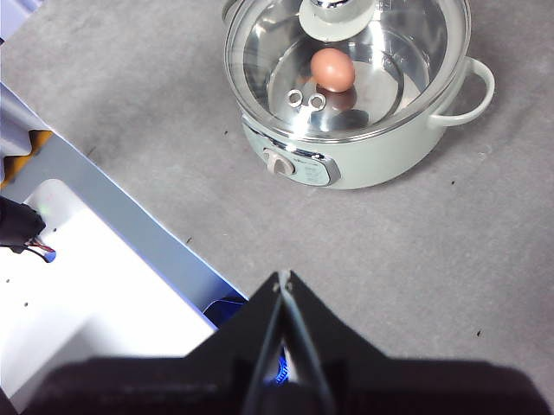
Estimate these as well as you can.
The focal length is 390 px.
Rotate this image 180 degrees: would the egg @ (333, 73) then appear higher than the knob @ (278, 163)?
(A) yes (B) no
(B)
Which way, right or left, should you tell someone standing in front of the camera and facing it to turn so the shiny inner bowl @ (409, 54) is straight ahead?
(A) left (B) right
(A)
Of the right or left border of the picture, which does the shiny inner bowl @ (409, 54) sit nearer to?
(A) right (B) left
(A)
